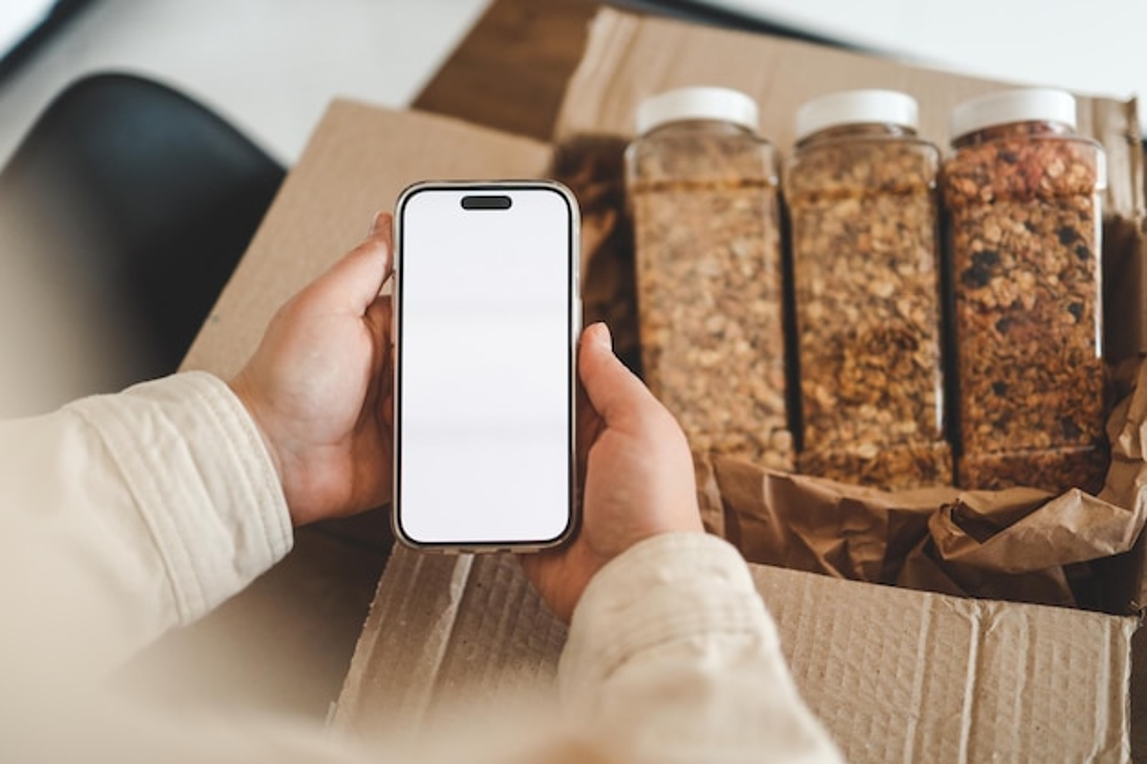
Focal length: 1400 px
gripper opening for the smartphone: 7.4 cm
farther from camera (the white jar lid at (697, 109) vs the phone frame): the white jar lid
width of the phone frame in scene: 7.7 cm
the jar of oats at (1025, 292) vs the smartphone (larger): the jar of oats
